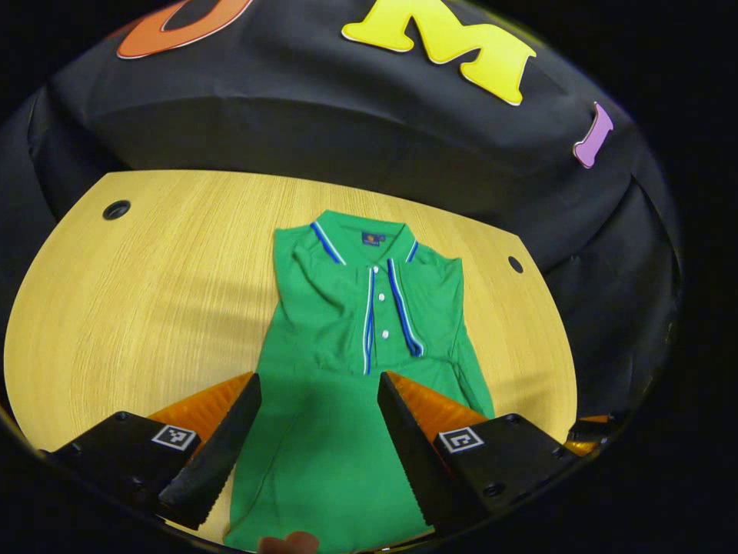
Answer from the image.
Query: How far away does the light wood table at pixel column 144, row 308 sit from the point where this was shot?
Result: 179 millimeters.
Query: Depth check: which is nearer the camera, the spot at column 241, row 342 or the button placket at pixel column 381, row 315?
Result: The spot at column 241, row 342.
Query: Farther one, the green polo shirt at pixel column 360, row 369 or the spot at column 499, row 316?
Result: The spot at column 499, row 316.
